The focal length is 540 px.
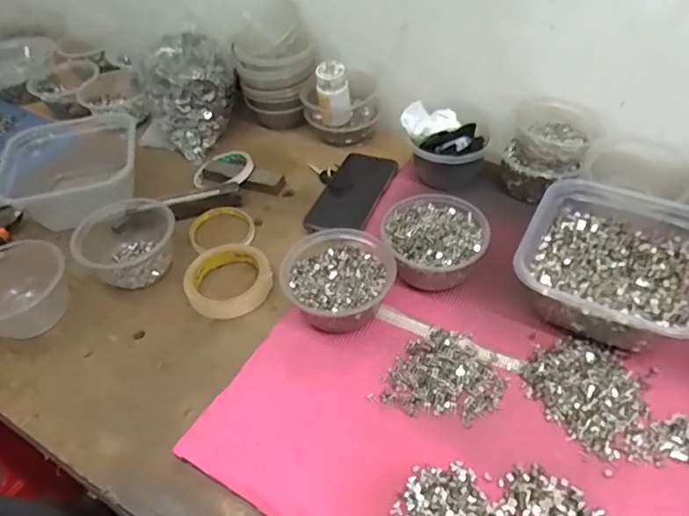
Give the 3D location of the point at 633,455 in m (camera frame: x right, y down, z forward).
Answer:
(0.244, 0.167, 0.453)

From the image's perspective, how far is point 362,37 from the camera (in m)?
0.773

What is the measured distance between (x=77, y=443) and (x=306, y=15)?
2.090 feet

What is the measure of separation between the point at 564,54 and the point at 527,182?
0.159 metres

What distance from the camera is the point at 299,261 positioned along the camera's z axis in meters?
0.570

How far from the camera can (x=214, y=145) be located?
2.684 ft

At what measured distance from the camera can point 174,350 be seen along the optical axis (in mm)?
575

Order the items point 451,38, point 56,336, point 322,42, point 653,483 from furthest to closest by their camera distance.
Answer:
point 322,42 → point 451,38 → point 56,336 → point 653,483

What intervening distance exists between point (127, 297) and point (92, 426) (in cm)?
17.9

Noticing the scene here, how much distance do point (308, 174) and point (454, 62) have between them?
0.814 feet

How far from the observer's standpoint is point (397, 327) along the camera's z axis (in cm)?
55.4

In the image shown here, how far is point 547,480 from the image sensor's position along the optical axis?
0.441 metres

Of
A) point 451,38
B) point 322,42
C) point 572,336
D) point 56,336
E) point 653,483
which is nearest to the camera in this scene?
point 653,483

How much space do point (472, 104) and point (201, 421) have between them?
0.538 metres

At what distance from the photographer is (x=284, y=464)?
0.470 m

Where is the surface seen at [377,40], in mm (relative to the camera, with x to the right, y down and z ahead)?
(47, -309, 762)

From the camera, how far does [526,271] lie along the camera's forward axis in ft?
1.699

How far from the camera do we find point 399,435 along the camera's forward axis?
48.2 cm

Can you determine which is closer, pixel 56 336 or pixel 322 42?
pixel 56 336

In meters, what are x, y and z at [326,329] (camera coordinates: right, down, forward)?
(-0.018, 0.073, 0.549)

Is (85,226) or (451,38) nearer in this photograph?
(85,226)

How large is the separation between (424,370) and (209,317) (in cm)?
24.4
